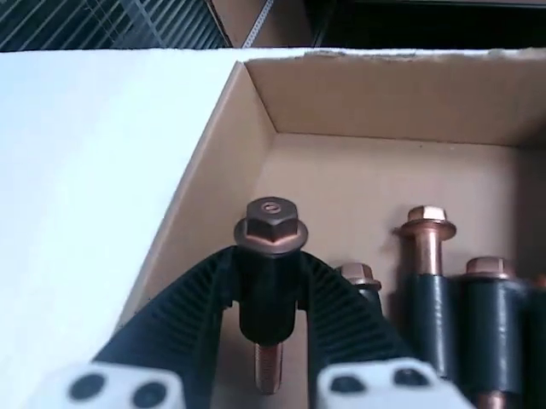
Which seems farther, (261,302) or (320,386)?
(261,302)

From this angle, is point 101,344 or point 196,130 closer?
point 101,344

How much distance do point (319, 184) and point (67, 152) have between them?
18.1 centimetres

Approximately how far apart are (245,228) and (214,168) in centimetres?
5.4

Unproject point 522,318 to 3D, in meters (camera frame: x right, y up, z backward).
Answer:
(0.080, -0.038, -0.127)

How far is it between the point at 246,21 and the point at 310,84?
96.4 centimetres

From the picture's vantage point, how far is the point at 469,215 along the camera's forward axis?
0.165 meters

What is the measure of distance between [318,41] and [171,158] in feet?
4.129

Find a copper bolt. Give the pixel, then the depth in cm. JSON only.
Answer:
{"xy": [270, 228], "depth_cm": 11.1}

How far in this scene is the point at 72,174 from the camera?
250mm

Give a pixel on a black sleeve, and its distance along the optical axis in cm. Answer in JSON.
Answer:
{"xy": [266, 302], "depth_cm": 12.0}

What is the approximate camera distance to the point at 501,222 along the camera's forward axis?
0.160m

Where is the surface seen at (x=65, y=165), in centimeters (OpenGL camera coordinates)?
(-14.3, 2.6, -25.6)

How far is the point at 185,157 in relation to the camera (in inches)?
9.12

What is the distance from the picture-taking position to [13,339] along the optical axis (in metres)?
0.193

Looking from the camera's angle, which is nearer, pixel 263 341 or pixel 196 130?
pixel 263 341

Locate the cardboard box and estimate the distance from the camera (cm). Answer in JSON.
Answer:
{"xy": [388, 95], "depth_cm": 16.7}

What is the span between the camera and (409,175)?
18.2 cm

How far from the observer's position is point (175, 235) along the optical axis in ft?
0.466

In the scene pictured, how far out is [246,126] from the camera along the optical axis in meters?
0.188
